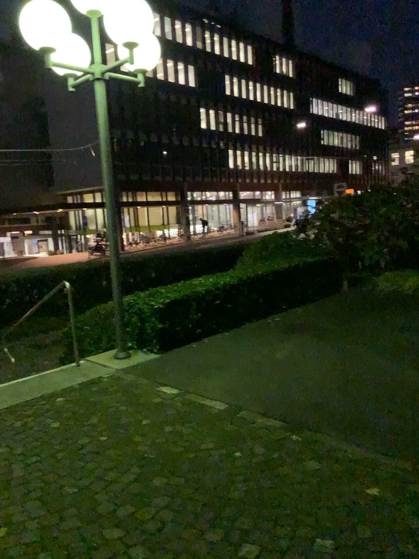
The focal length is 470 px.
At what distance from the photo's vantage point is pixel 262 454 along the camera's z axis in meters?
3.01

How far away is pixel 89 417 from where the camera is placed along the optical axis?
3809mm

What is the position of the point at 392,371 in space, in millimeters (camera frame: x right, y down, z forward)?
(1761, 935, 4449)

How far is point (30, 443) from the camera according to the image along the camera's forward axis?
11.2ft

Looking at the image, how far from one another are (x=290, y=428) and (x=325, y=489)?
81 cm

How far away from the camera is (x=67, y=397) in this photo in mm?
4289

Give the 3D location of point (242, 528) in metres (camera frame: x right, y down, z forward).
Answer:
(0.17, 1.25, 2.29)

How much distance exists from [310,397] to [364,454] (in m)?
1.03

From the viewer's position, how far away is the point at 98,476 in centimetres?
288

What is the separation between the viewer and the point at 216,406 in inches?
153

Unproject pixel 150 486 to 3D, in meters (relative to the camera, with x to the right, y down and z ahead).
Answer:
(-0.34, 1.24, 2.71)

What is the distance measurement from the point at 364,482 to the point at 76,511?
5.24ft

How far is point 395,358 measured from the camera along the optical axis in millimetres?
4848

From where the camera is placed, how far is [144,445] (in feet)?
10.7

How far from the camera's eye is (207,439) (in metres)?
3.29
